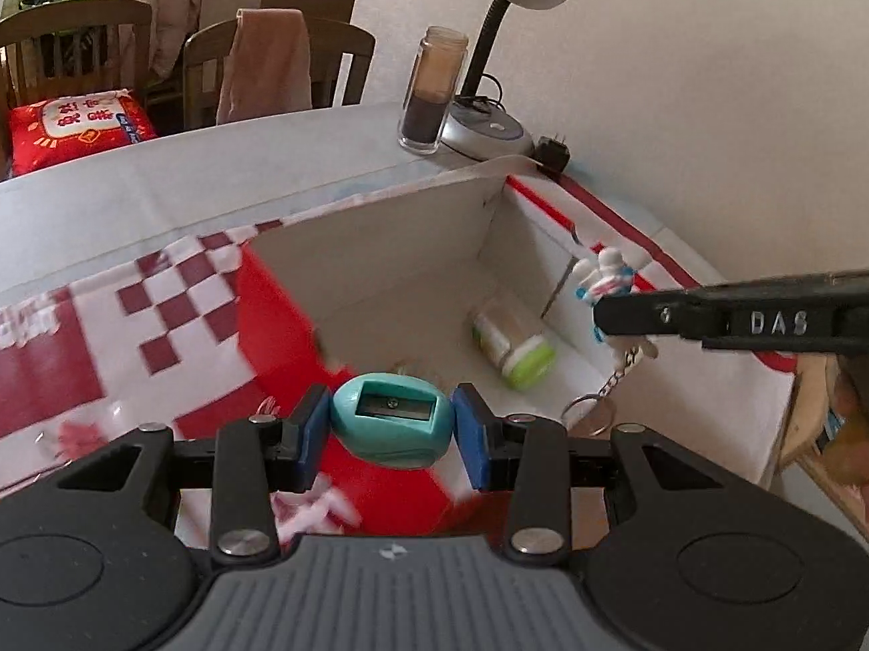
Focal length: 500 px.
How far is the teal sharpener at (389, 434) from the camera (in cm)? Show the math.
Actual size ≈ 2.7 cm
Edge pixels: (385, 467), (398, 375)
Size in the image = √((398 - 385)² + (467 - 375)²) = 93 px
Depth = focal length · actual size / size in the image = 500 · 2.7 / 93 = 14.5 cm
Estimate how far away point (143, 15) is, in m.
1.006
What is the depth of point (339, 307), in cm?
42.3
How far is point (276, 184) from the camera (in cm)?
56.0
